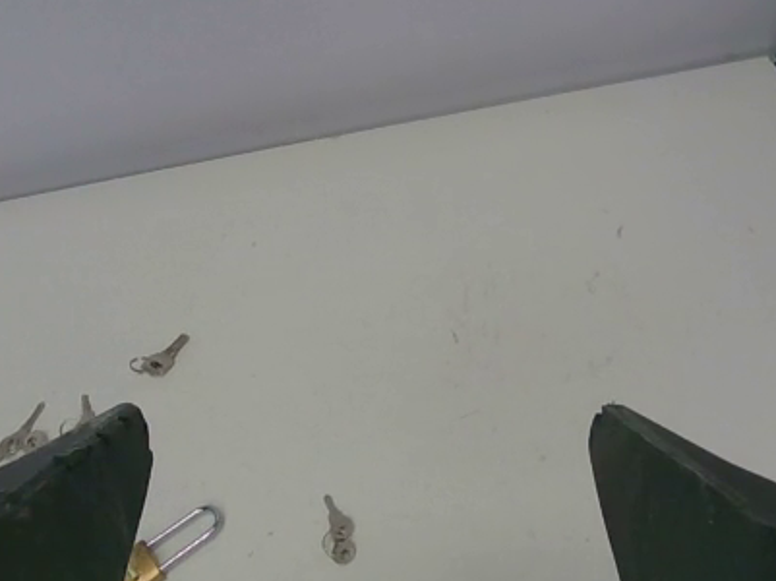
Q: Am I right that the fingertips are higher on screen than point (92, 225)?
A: no
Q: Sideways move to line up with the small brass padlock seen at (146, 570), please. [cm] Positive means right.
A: -13.7
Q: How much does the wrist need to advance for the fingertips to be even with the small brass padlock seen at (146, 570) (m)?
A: 0.092
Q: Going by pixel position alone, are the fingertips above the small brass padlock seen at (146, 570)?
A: yes
